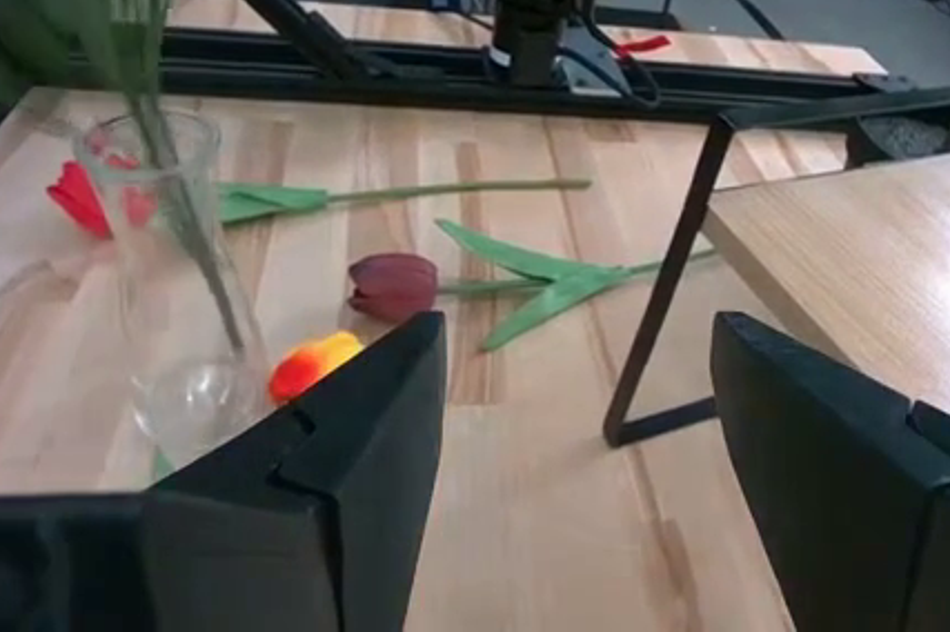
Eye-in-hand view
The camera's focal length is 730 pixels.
Prompt: Does the red tulip at (394, 277) appear on the left or right relative to the tool tip?
Response: left

Prompt: Please estimate how far the red tulip at (394, 277) lies ahead of the gripper tips along its pointing axis.
Response: approx. 0.246 metres

